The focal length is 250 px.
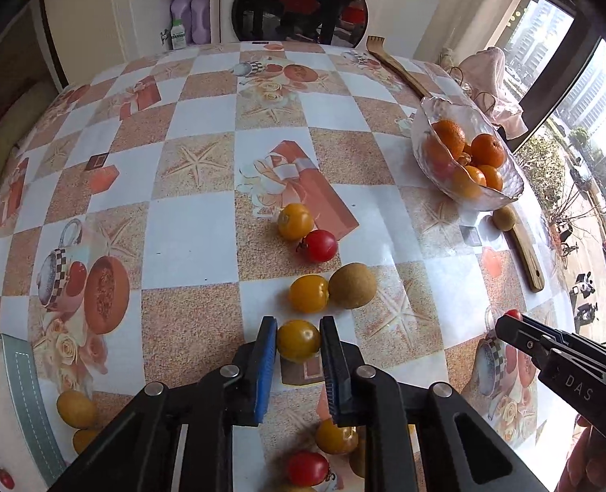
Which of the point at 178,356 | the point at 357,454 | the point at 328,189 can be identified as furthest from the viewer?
the point at 328,189

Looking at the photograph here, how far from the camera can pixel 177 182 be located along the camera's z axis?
16.4 centimetres

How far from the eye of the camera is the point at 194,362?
0.118m

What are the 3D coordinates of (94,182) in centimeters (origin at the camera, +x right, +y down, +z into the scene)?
(-18.0, -5.8, 15.6)

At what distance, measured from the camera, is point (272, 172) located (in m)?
0.178

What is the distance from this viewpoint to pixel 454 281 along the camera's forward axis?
0.535 feet

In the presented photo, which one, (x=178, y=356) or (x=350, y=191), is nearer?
(x=178, y=356)

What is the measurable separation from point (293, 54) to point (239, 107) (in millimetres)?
162

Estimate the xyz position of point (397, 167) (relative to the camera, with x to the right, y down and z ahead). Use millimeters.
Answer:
(83, -69, 202)

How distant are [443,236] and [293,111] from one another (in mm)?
174

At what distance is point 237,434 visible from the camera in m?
0.105

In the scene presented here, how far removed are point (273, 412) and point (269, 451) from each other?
25mm

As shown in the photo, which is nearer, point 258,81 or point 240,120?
point 240,120

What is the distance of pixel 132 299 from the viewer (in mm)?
126

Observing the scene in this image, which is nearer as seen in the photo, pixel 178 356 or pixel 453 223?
pixel 178 356

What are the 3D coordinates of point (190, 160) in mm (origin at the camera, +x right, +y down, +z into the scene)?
(-87, -68, 175)

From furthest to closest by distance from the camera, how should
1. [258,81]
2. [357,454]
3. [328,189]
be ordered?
[258,81]
[328,189]
[357,454]

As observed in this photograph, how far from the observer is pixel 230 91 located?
0.220m

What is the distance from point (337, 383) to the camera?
71 mm

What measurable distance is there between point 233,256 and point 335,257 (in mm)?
63

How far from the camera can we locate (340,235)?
6.47 inches

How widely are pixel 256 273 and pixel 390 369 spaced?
10.0 cm

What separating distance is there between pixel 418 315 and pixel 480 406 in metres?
0.097
